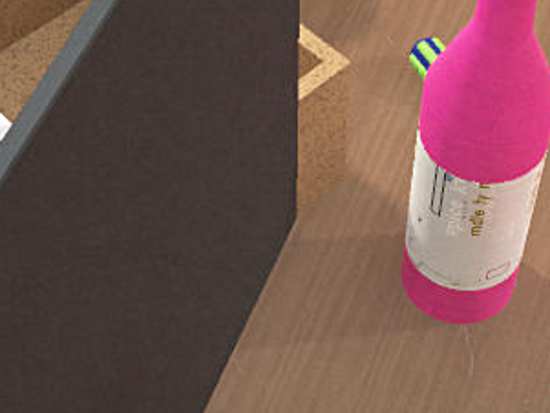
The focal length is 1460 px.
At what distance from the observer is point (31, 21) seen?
1078mm

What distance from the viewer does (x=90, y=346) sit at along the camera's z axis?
564mm

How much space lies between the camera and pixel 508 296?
94.4 cm

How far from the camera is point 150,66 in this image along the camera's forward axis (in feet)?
1.755

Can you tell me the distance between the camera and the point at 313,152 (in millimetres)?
951

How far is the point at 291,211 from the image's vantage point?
830 millimetres

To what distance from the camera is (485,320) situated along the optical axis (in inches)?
37.05
